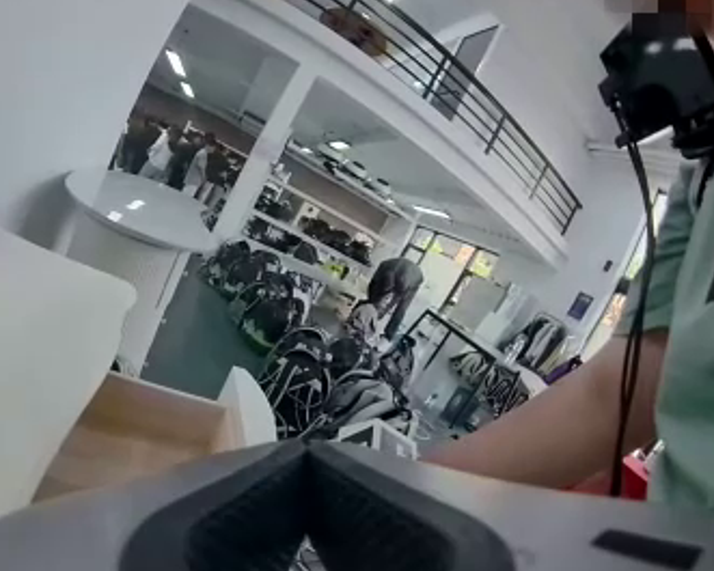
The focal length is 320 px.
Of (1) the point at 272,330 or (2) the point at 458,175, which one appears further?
(2) the point at 458,175

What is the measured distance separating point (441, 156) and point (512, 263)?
3.14 m

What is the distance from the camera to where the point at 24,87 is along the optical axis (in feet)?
1.34

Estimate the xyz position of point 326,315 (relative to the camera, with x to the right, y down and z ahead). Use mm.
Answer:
(-354, 362, 3854)

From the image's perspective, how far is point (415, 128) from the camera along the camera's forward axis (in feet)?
12.21

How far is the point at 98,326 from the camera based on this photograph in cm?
32.1

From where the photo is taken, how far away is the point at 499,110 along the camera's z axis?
4.20m

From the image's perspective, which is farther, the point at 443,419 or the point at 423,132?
the point at 423,132

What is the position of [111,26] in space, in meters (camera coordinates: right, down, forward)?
(-0.698, -0.785, 0.640)

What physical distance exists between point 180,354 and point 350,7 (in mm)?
4030

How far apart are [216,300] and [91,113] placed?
191.8 cm

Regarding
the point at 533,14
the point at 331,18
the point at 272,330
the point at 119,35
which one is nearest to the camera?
the point at 119,35

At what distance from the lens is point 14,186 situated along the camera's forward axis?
538 mm

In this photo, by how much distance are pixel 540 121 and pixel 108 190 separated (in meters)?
5.83

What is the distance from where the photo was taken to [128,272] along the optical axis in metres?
0.84

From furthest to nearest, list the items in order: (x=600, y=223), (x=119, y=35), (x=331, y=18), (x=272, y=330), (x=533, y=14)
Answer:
(x=600, y=223)
(x=533, y=14)
(x=331, y=18)
(x=272, y=330)
(x=119, y=35)

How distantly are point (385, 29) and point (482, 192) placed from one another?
250.4 centimetres

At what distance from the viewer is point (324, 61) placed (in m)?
3.03

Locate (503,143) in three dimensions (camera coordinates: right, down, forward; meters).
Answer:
(2.130, -2.001, 4.344)

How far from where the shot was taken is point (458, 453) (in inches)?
13.63

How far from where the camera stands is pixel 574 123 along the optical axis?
4.98 metres

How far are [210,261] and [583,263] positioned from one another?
6.16 meters

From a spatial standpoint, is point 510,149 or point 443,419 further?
point 510,149
